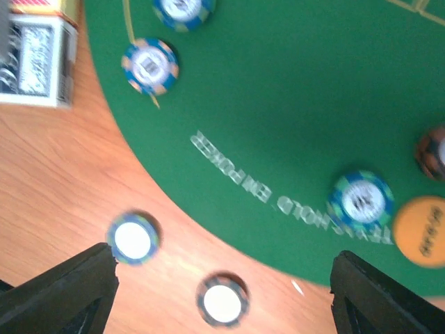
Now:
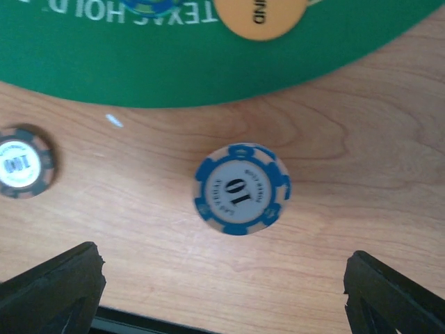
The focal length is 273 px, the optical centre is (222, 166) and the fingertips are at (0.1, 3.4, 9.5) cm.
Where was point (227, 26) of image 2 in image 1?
[400, 250]
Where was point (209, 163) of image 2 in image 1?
out of view
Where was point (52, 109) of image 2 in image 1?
[255, 269]
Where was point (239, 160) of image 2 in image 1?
out of view
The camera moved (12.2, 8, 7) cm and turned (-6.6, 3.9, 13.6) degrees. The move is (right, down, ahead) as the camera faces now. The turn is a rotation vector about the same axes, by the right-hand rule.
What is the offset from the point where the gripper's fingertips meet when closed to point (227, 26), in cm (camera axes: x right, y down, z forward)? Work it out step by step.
In image 1: (400, 250)
Lens distortion: small
Corrected for the turn = (400, 250) rotated by (6.6, -3.9, -13.6) degrees = (382, 175)
Shift in x = 382 - 227 = 155 px
Pixels from centre = 382 - 222 = 160 px
Depth = (focal length * move right - pixels from centre * move ahead) / shift = (273 * 12.2 - 160 * 7) / 155 = (3330.6 - 1120) / 155 = 2210.6 / 155 = 14.3 cm
Right of the camera = (x - centre x) * depth / focal length = (227 - 222) * 14.3 / 273 = 0.3 cm
Down from the camera = (y - centre y) * depth / focal length = (26 - 166) * 14.3 / 273 = -7.3 cm
From the fingertips = (right, down, depth) - fingertips = (0.3, -7.3, 14.3) - (0.1, 3.4, 9.5) = (0.2, -10.7, 4.8) cm
Between the fingers? no
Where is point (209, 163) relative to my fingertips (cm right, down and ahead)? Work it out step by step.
In image 1: out of view, so can't triangulate
Depth ≈ 11.6 cm
Right of the camera = (x - centre x) * depth / focal length = (209 - 222) * 11.6 / 273 = -0.6 cm
Down from the camera = (y - centre y) * depth / focal length = (163 - 166) * 11.6 / 273 = -0.1 cm
From the fingertips = (right, down, depth) - fingertips = (-0.6, -0.1, 11.6) - (0.1, 3.4, 9.5) = (-0.7, -3.5, 2.1) cm
Between the fingers? no
